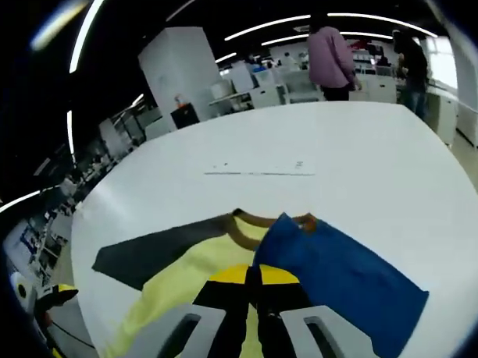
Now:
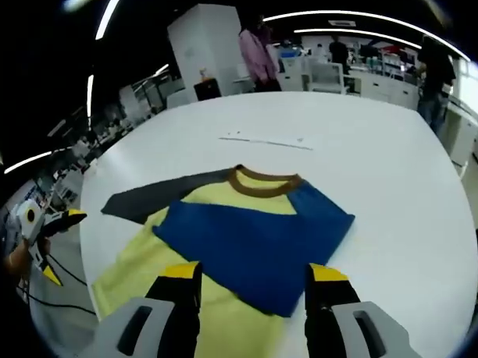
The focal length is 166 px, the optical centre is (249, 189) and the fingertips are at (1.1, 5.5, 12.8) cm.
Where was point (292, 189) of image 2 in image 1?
[307, 235]
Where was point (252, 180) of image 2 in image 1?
[257, 228]
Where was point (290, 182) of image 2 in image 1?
[304, 225]
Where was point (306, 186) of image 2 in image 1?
[324, 228]
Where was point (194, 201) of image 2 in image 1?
[192, 263]
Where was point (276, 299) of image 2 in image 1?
out of view
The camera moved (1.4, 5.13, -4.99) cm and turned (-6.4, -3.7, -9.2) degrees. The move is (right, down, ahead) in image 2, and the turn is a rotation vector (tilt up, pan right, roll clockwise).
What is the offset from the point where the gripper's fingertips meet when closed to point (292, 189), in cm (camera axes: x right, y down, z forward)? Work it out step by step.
In image 1: (307, 235)
Lens distortion: too large to triangulate
Estimated depth ≈ 26.4 cm
Right of the camera = (x - centre x) · depth / focal length = (292 - 249) · 26.4 / 166 = 6.8 cm
Down from the camera = (y - centre y) · depth / focal length = (189 - 189) · 26.4 / 166 = 0.0 cm
From the fingertips = (right, down, depth) - fingertips = (6.8, 0.0, 26.4) - (1.1, 5.5, 12.8) = (5.7, -5.5, 13.6) cm
Between the fingers? no
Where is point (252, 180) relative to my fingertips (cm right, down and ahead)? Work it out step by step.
In image 1: (257, 228)
Lens distortion: small
Corrected for the turn = (257, 228) rotated by (6.4, 3.7, 9.2) degrees = (263, 211)
Shift in y = 211 - 180 = 31 px
Pixels from centre = 211 - 189 = 22 px
Depth = (focal length · move down - pixels from centre · move ahead) / shift = (166 · 5.13 - 22 · (-4.99)) / 31 = (851.58 - (-109.78)) / 31 = 961.36 / 31 = 31.0 cm
Right of the camera = (x - centre x) · depth / focal length = (252 - 249) · 31.0 / 166 = 0.6 cm
Down from the camera = (y - centre y) · depth / focal length = (180 - 189) · 31.0 / 166 = -1.7 cm
From the fingertips = (right, down, depth) - fingertips = (0.6, -1.7, 31.0) - (1.1, 5.5, 12.8) = (-0.5, -7.2, 18.2) cm
Between the fingers? no
